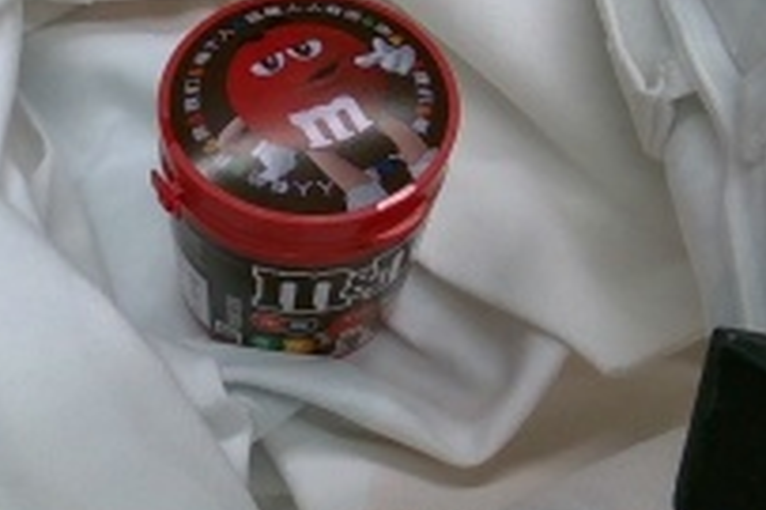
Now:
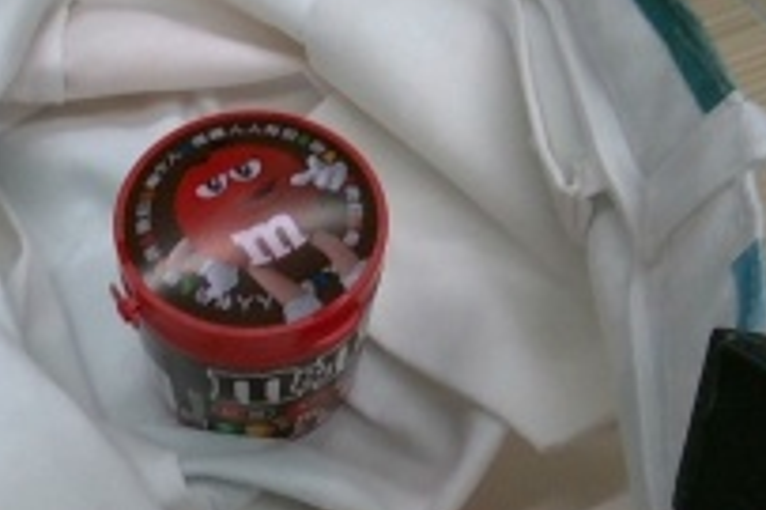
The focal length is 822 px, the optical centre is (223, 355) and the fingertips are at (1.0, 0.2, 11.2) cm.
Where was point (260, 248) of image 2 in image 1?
[321, 131]
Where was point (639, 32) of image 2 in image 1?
out of view
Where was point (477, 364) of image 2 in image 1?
[534, 285]
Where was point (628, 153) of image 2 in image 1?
[722, 50]
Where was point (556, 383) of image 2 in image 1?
[621, 308]
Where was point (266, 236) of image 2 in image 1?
[327, 118]
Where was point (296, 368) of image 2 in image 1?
[350, 269]
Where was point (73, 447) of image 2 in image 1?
[105, 342]
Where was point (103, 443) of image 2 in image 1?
[137, 341]
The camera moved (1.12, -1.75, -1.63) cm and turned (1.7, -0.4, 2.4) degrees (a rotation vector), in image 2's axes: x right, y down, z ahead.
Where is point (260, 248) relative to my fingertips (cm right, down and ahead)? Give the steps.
Match in image 1: (321, 131)
Lens distortion: small
With the camera's turn undone = (321, 131) rotated by (-1.7, 0.4, -2.4) degrees = (317, 153)
Parallax in y = 153 − 248 = -95 px
Pixels from centre = 153 − 355 = -202 px
Depth = (focal length × move down − pixels from centre × move ahead) / parallax = (822 × (-1.75) − (-202) × (-1.63)) / (-95) = (-1438.5 − 329.26) / (-95) = -1767.76 / (-95) = 18.6 cm
Right of the camera = (x − centre x) × depth / focal length = (260 − 223) × 18.6 / 822 = 0.8 cm
Down from the camera = (y − centre y) × depth / focal length = (248 − 355) × 18.6 / 822 = -2.4 cm
Offset = (right, down, depth) − fingertips = (0.8, -2.4, 18.6) − (1.0, 0.2, 11.2) = (-0.2, -2.6, 7.4) cm
Between the fingers? no
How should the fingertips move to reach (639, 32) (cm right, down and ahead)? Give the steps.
Match in image 1: out of view, so can't triangulate
Depth by eye ≈ 20.1 cm
Right of the camera ≈ 10.3 cm
Down from the camera ≈ -8.0 cm
Offset = (right, down, depth) − fingertips = (10.3, -8.0, 20.1) − (1.0, 0.2, 11.2) = (9.3, -8.2, 8.9) cm
Between the fingers? no
